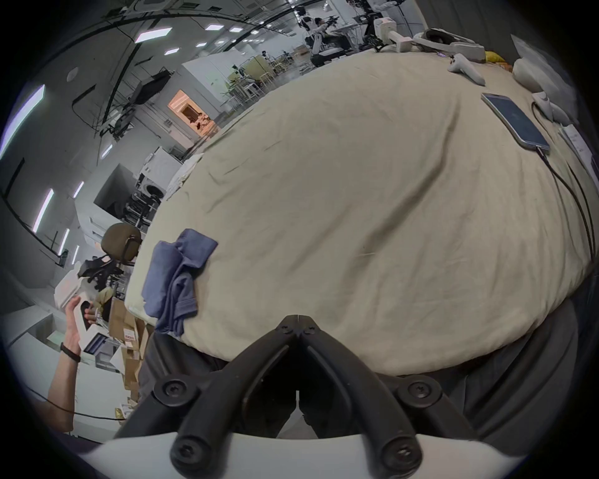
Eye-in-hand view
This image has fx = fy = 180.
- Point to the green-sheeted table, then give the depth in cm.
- (355, 194), 17.6 cm
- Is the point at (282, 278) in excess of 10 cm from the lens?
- Yes.
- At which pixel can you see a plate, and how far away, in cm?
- Plate not found.
